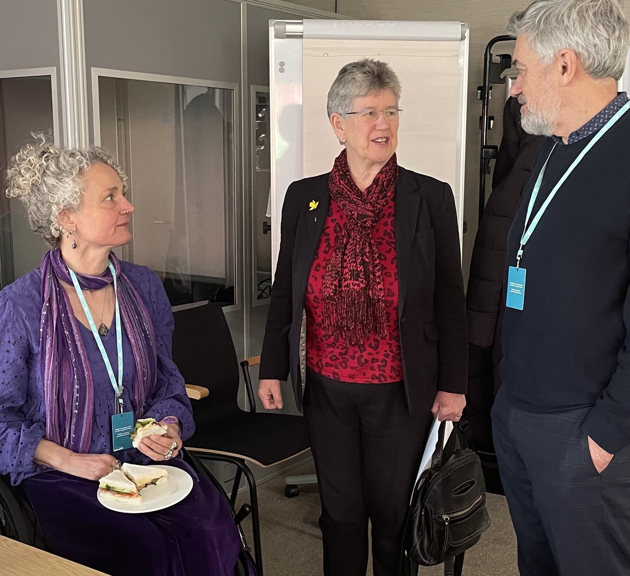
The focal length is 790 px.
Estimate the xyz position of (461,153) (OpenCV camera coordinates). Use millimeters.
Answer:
(598, -552, 3213)

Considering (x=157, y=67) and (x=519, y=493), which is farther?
(x=157, y=67)

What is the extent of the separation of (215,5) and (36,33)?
0.80m

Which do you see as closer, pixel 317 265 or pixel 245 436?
pixel 317 265

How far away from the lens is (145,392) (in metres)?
2.22

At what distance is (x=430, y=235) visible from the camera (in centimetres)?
226

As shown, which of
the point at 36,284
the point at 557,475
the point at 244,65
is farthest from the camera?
the point at 244,65

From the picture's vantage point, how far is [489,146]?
3843 mm

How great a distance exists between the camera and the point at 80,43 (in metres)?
2.84

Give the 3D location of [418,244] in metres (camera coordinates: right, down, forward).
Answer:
(0.30, -0.12, 2.24)

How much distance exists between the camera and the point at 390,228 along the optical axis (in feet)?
7.40

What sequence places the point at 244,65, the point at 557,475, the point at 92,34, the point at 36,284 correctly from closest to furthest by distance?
1. the point at 557,475
2. the point at 36,284
3. the point at 92,34
4. the point at 244,65

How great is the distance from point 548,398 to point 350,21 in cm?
199

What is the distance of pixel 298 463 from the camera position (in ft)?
13.5

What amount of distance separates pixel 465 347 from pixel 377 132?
69 centimetres

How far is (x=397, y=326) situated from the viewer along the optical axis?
2254 millimetres

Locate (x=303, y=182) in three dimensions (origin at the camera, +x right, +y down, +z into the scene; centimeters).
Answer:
(-4, -32, 240)

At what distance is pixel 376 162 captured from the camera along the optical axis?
229cm

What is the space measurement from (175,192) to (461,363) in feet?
5.47

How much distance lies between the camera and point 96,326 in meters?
2.13

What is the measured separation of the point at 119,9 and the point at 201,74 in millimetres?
470

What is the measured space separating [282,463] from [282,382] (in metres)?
0.76
